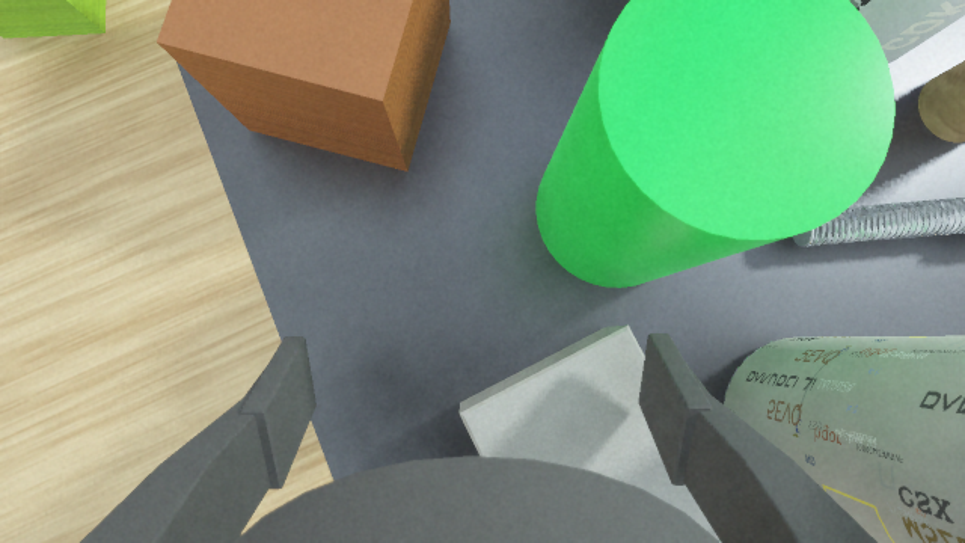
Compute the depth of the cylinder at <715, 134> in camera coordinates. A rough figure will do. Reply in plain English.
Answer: It's about 10 centimetres away.
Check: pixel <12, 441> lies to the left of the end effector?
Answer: Yep.
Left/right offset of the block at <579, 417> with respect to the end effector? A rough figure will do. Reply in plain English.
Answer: 3 centimetres to the right.
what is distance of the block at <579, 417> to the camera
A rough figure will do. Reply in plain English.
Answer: Close to 15 centimetres.
